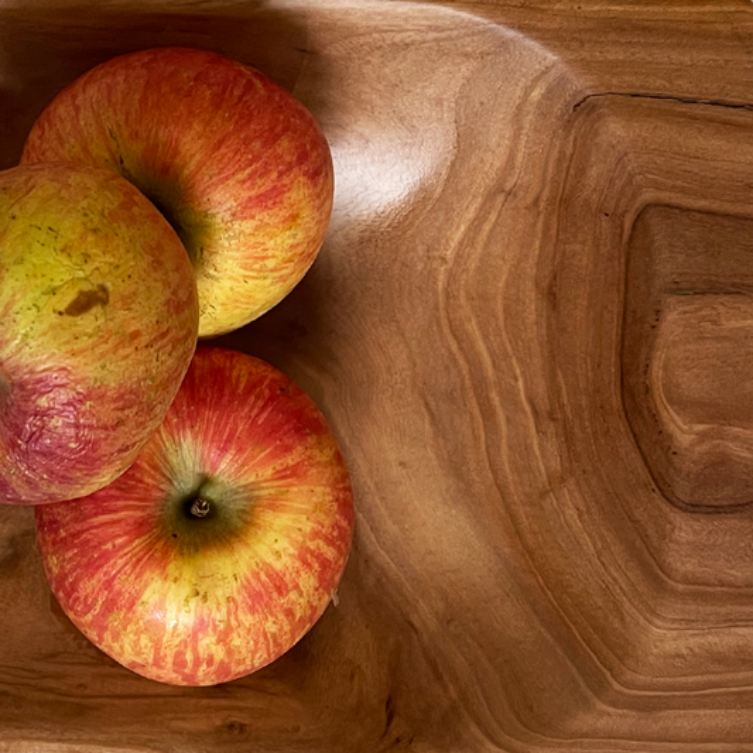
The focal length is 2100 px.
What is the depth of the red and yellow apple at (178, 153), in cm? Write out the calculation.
Edge pixels: (76, 79), (294, 289)
Actual span ~ 6.9 cm
Span in the image = sqrt((294 - 76)**2 + (289 - 79)**2) = 303 px
Depth = focal length * actual span / span in the image = 2100 * 6.9 / 303 = 47.8 cm
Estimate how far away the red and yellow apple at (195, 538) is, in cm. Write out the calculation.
Edge pixels: (89, 640), (320, 410)
Actual span ~ 7.4 cm
Span in the image = sqrt((320 - 89)**2 + (640 - 410)**2) = 326 px
Depth = focal length * actual span / span in the image = 2100 * 7.4 / 326 = 47.7 cm
